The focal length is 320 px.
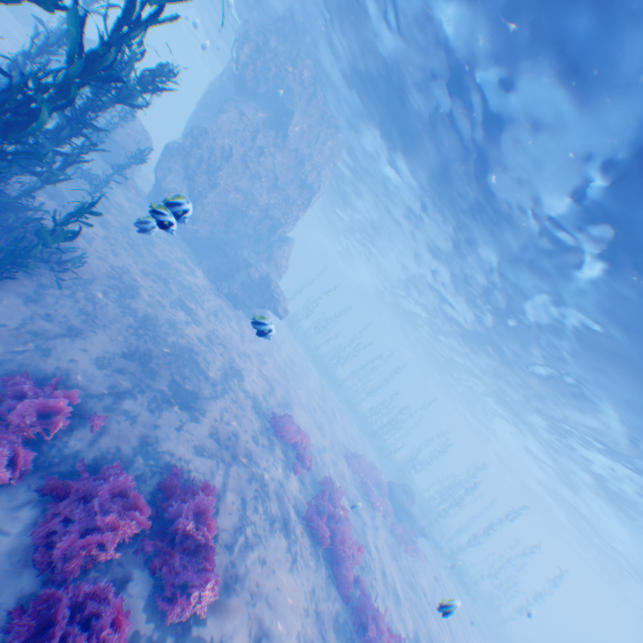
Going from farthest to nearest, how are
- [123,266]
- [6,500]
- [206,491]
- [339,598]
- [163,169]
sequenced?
[163,169] → [123,266] → [339,598] → [206,491] → [6,500]

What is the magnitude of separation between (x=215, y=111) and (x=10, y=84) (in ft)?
68.5

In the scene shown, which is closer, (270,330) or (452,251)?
(270,330)

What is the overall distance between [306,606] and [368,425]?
108 ft

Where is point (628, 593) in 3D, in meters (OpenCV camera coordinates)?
(34.67, 30.70, 36.31)

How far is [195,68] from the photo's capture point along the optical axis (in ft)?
201

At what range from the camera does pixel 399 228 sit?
24125 mm

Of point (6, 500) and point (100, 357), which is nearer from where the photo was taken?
point (6, 500)

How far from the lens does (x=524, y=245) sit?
1327 cm

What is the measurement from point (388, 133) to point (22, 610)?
64.8ft

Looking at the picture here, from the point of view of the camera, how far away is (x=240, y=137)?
61.0ft

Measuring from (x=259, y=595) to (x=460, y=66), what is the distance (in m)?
15.4

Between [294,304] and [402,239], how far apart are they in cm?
4990

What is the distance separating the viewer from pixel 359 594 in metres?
9.19

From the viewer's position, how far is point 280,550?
318 inches

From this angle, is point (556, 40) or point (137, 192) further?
point (137, 192)

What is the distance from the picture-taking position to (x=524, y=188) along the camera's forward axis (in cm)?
1130

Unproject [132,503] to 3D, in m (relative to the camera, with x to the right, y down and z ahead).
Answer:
(-3.29, 3.16, 5.58)

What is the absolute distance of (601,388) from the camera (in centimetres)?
1516

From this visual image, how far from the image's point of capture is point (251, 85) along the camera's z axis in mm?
18922

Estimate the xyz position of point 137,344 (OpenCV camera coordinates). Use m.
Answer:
(-5.32, 0.65, 9.27)

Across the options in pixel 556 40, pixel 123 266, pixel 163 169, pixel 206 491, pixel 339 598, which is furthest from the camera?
pixel 163 169

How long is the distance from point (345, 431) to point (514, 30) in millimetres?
24154
